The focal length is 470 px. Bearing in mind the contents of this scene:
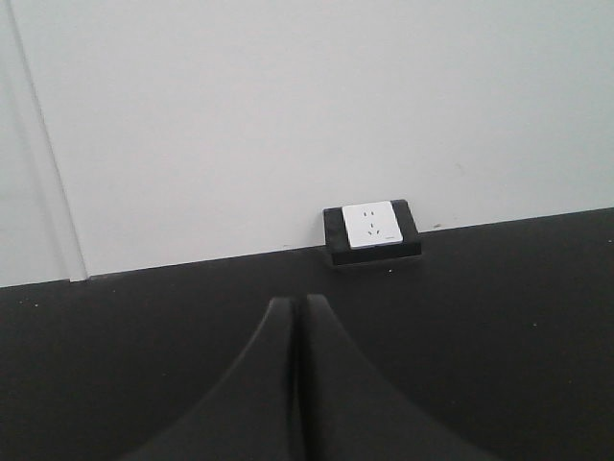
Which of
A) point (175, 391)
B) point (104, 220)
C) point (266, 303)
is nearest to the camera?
point (175, 391)

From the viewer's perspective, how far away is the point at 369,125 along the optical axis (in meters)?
0.784

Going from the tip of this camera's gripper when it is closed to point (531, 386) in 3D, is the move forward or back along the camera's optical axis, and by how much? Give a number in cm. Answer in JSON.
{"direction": "forward", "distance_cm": 34.5}

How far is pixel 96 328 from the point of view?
65.9cm

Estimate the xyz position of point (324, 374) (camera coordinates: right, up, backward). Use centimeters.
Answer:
(0.5, -2.8, -8.1)

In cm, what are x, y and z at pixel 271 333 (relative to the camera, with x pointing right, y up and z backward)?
(-0.5, -2.5, -9.5)

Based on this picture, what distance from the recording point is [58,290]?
0.787 meters

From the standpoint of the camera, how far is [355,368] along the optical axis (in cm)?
8.2

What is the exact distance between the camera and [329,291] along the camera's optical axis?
2.246ft

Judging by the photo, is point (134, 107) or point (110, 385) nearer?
point (110, 385)

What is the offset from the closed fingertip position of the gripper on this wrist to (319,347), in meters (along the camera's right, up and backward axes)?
(0.004, 0.004, 0.031)

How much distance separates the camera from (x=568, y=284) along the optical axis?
2.082 feet

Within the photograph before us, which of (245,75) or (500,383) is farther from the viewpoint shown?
(245,75)

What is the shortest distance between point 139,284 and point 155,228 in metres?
0.101

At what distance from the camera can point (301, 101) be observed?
76.3 centimetres

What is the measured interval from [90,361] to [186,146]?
353 mm

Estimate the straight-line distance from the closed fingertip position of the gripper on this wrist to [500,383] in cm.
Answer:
43.1

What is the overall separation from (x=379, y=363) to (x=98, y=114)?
1.837 ft

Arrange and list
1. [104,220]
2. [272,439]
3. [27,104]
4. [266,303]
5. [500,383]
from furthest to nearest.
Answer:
[104,220]
[27,104]
[266,303]
[500,383]
[272,439]

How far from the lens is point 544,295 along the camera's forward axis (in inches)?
24.22

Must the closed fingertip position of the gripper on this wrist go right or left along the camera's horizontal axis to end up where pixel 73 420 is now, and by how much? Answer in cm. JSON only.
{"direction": "left", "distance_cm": 23.0}

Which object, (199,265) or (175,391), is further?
(199,265)

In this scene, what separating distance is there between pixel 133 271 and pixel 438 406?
564 mm

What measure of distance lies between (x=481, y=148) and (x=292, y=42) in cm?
36.6

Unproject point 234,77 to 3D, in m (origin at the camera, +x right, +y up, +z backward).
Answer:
(-0.096, 0.207, -0.743)

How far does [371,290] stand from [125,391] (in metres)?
0.343

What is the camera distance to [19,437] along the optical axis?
47.5cm
